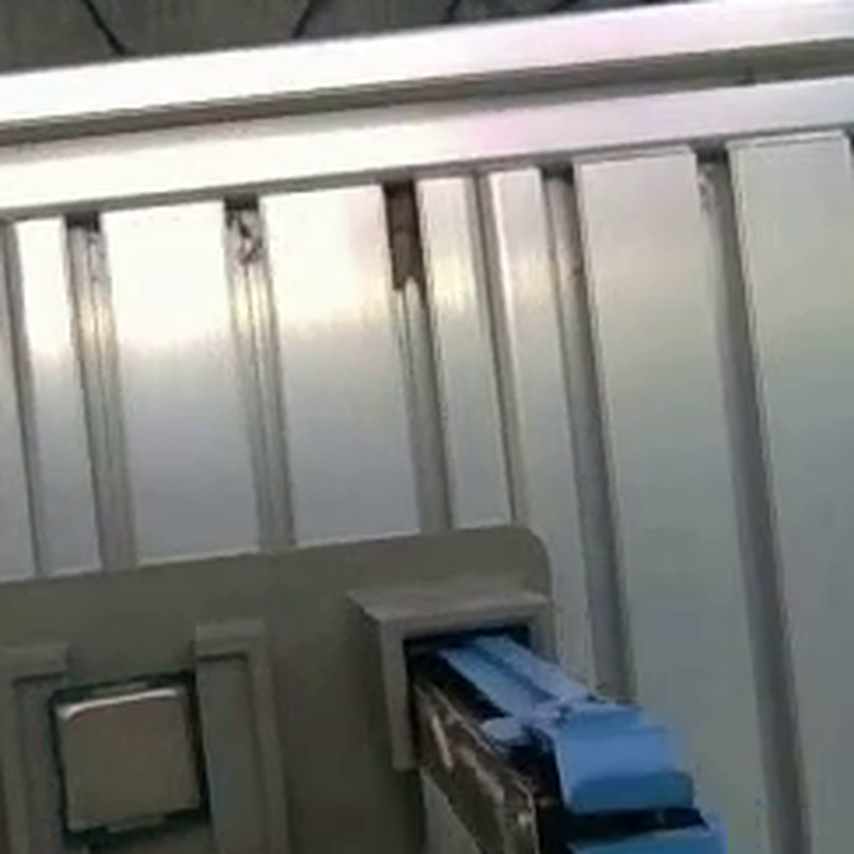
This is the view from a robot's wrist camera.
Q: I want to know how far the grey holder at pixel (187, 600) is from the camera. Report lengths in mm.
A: 337 millimeters
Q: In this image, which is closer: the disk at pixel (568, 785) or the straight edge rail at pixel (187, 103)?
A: the disk
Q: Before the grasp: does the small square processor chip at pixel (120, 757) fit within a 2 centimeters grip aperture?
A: no
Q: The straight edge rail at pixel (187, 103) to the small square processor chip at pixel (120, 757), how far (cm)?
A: 16 centimeters
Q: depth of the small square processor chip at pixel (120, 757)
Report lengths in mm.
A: 326 millimeters
